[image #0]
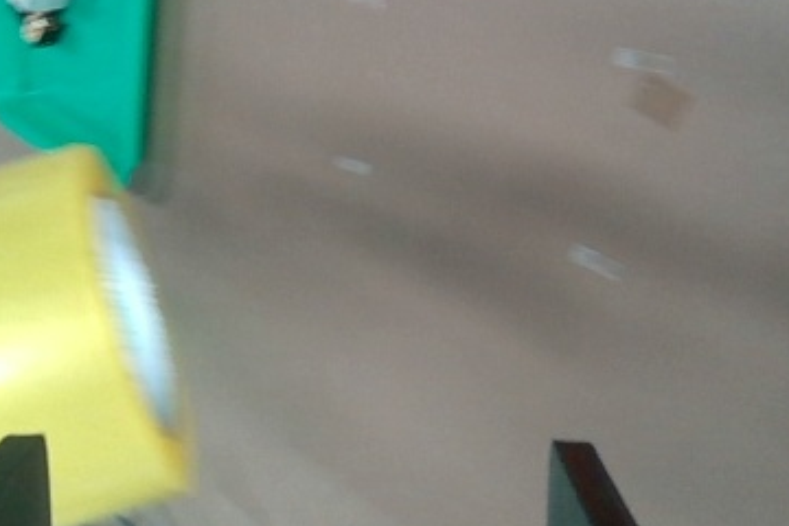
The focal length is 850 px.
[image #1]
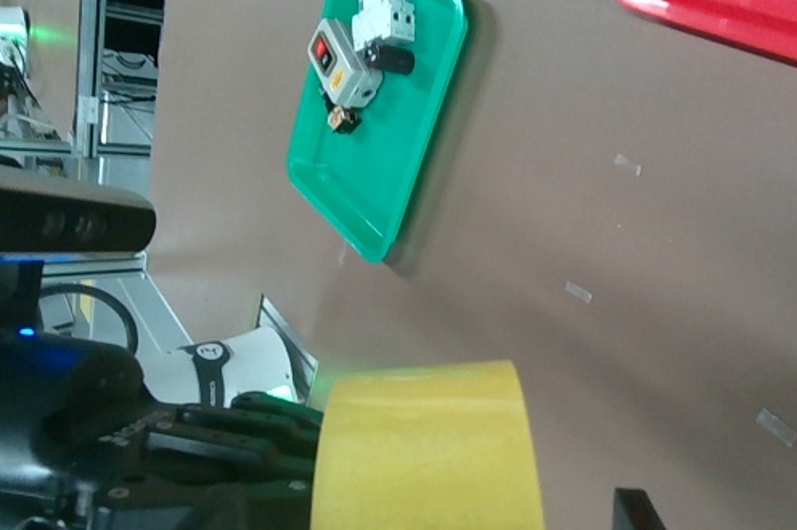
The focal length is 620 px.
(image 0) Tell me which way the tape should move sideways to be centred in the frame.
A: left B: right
B
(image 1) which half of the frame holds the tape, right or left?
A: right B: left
A
